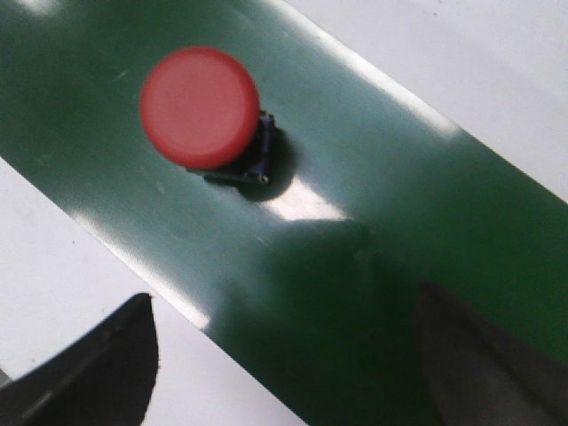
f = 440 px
> After a 3 cm push forward along its pointing axis, is the end effector still shy of the red button?
no
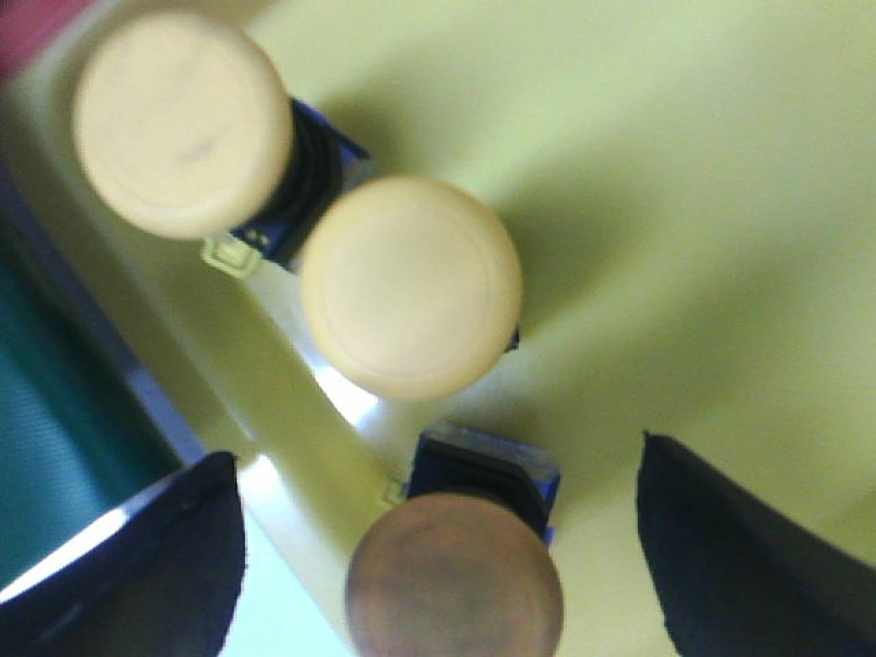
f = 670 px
> After a 4.7 cm push forward along its pointing axis, is the end effector still shy of the yellow cap at pixel <184, 122>?
no
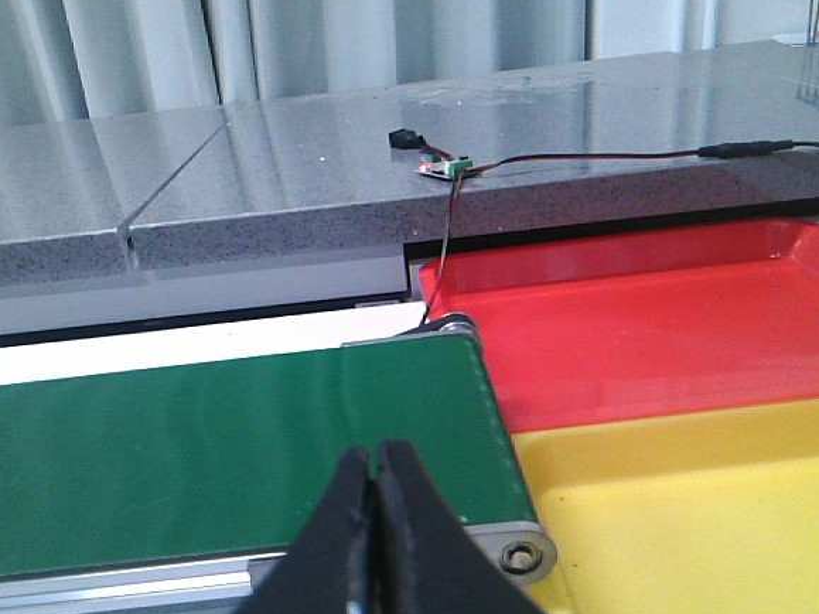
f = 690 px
> After a 45 cm push forward along its pointing axis, is the end effector still shy of the yellow tray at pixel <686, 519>?
no
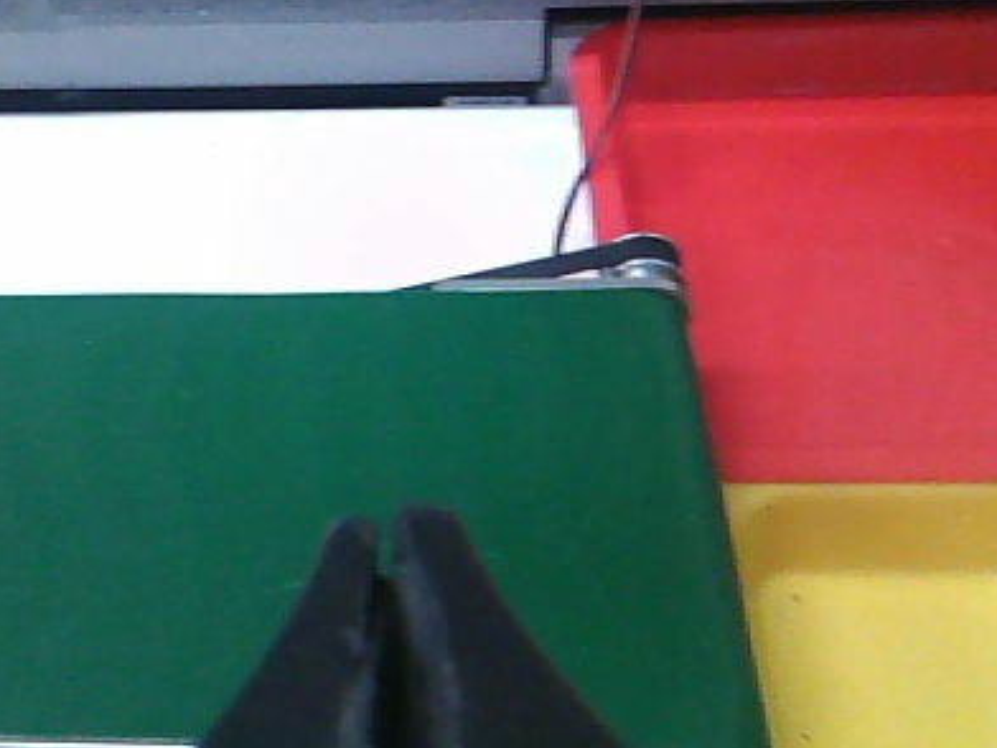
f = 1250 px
> After a 8 cm push forward along its pointing axis, is the end effector still shy of the yellow tray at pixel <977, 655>?
yes
